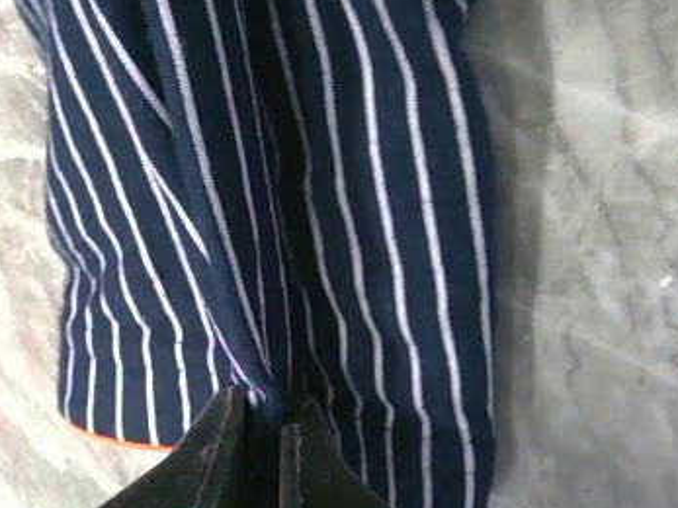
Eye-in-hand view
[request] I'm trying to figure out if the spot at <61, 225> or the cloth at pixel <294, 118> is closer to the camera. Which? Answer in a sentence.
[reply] Between the cloth at pixel <294, 118> and the spot at <61, 225>, the nearer to the camera turns out to be the cloth at pixel <294, 118>.
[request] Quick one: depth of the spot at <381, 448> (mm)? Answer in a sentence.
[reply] From the viewpoint of this photo, the spot at <381, 448> is 151 millimeters away.
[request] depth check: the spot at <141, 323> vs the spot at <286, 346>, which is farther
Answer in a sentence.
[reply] Seen from the camera, of the spot at <141, 323> and the spot at <286, 346> the further one is the spot at <141, 323>.
